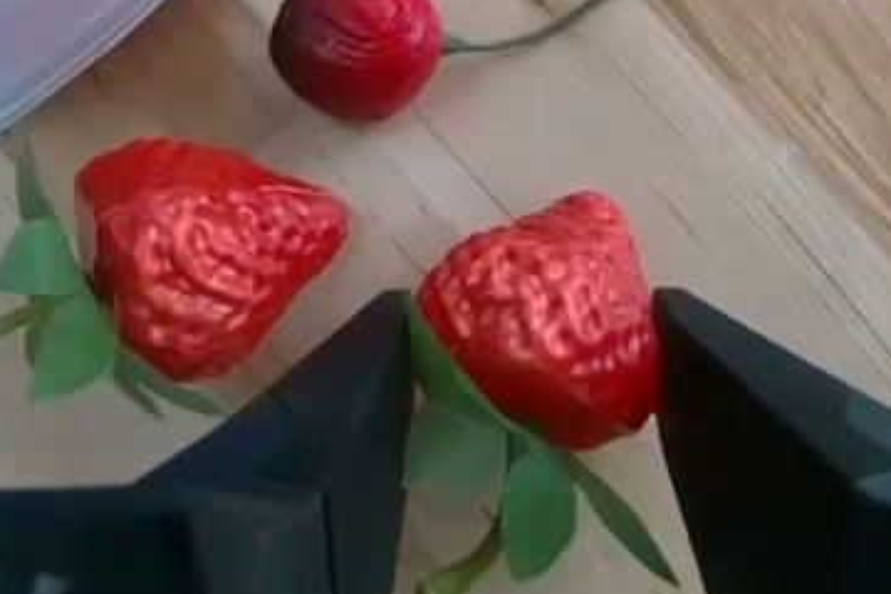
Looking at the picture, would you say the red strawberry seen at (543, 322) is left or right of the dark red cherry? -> right
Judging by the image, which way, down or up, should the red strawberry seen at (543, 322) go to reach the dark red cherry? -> up
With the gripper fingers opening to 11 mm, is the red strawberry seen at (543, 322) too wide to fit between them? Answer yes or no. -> Yes.
